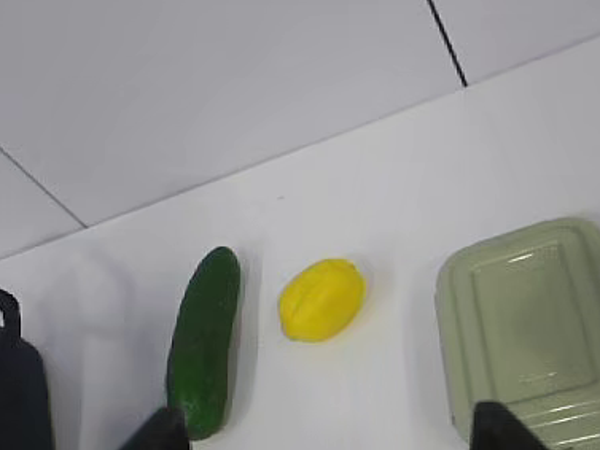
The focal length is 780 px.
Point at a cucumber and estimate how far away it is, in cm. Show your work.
Pixel: (204, 341)
Endpoints: (172, 340), (234, 345)
Size in pixels = sqrt((234 - 172)^2 + (345 - 340)^2) = 62 px
Physical size ≈ 4.6 cm
Depth = focal length * physical size / size in pixels = 780 * 4.6 / 62 = 57.9 cm
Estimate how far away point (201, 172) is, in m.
0.723
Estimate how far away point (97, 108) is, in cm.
66.5
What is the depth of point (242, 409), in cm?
54.4
